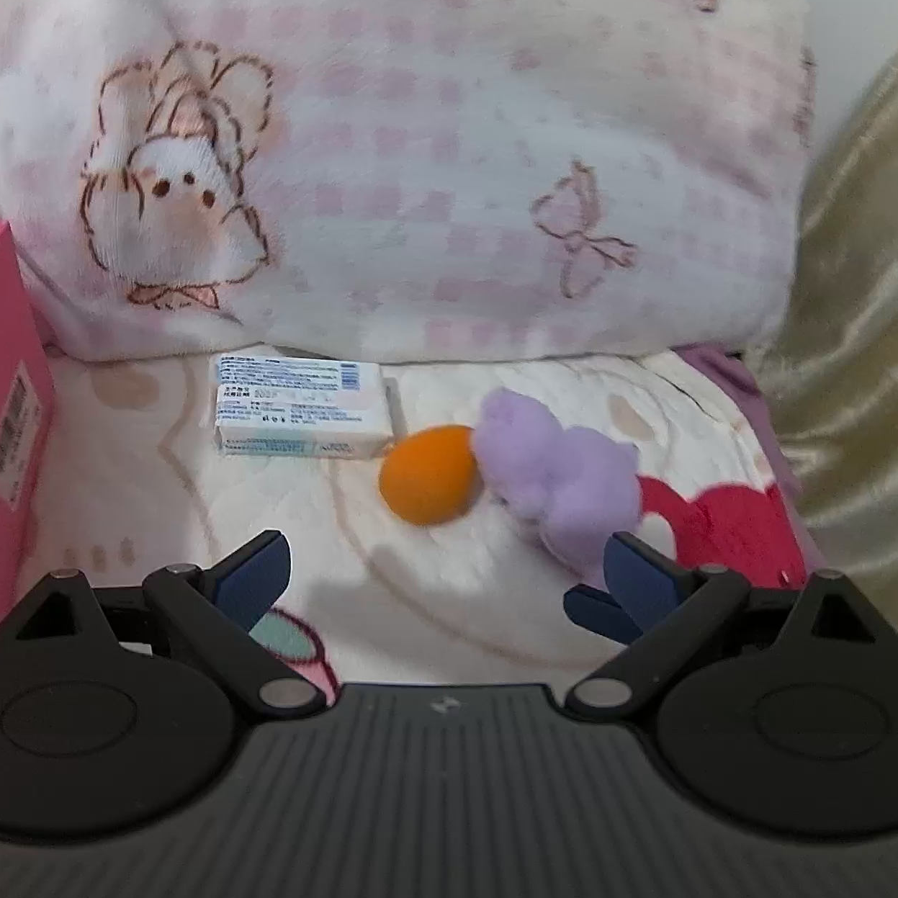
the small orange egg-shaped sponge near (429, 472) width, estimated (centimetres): 4
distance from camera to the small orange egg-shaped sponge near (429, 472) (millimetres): 228
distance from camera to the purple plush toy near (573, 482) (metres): 0.24
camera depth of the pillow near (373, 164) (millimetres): 228
